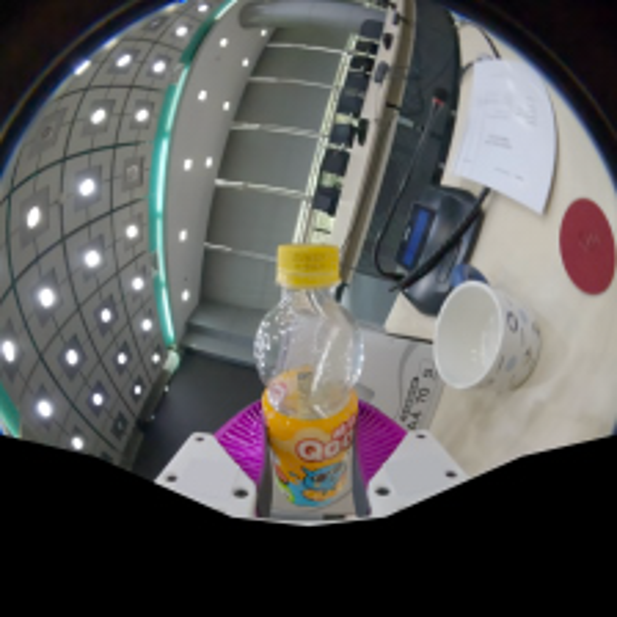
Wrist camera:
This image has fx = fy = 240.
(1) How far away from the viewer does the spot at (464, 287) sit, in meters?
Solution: I'd say 0.185 m.
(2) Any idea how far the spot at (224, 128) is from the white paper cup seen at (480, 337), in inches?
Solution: Best guess: 205.9 in.
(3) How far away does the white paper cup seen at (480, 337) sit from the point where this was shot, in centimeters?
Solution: Roughly 21.7 cm.
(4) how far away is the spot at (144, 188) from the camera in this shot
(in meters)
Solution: Depth: 2.144 m.
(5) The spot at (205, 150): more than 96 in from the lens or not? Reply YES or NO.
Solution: YES.
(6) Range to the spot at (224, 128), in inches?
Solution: I'd say 139.0 in.
